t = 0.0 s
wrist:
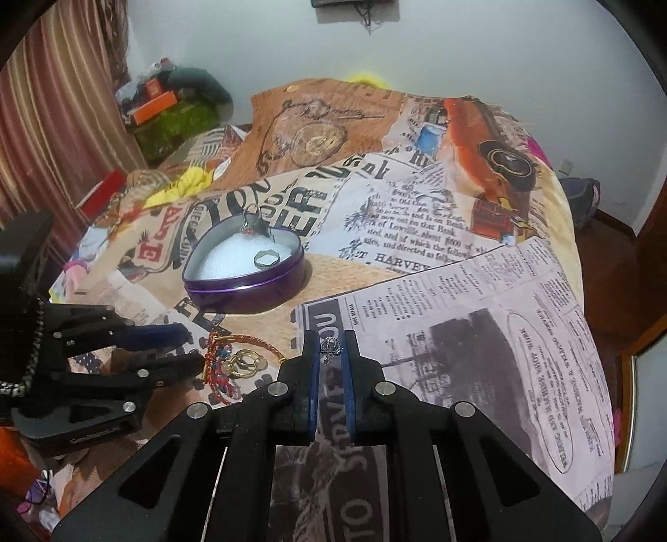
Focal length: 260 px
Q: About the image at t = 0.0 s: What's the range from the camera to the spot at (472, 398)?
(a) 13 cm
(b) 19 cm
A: a
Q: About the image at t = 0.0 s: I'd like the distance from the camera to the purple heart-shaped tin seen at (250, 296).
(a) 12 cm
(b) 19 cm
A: b
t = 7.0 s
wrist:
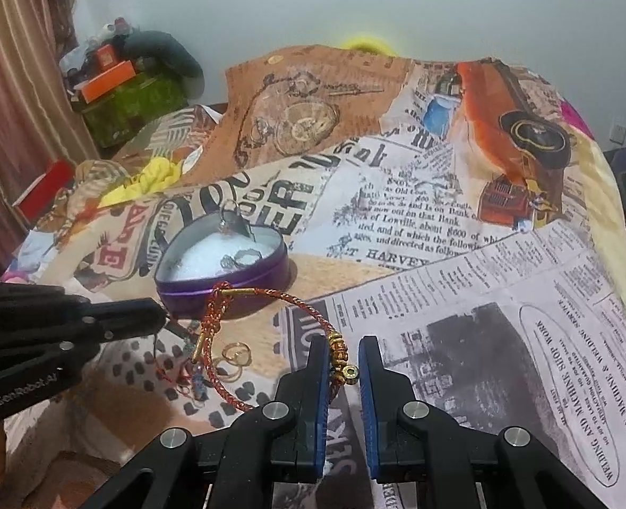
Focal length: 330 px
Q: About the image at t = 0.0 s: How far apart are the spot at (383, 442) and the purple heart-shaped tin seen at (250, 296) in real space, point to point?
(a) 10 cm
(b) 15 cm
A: b
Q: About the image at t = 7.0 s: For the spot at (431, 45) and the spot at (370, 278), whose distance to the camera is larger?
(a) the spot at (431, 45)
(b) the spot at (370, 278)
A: a
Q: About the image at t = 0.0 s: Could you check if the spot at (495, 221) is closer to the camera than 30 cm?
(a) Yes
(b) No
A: a
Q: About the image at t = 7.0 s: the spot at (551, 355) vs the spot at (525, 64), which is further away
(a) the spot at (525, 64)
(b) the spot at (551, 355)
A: a
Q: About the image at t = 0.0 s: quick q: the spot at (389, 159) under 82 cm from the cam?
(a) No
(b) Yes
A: b
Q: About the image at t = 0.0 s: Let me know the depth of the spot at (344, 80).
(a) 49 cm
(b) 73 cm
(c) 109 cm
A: c
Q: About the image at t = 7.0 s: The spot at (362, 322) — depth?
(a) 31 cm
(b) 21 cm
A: b
